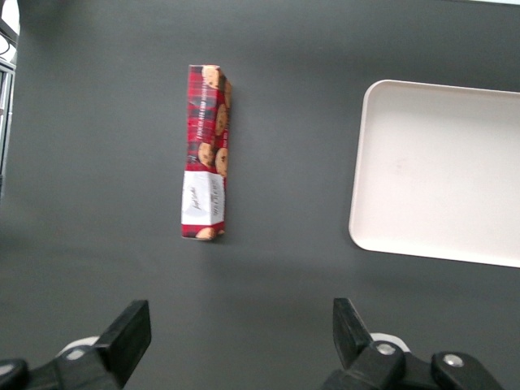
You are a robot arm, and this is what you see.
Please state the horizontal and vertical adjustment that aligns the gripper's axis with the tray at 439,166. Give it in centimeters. The gripper should go 28.5 cm right and 4.9 cm up.
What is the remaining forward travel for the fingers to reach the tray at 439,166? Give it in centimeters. 32.5 cm from the fingertips.
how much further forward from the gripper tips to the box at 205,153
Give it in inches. 10.0 in ahead.
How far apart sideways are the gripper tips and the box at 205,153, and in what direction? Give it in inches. Best guess: 2.3 in left.
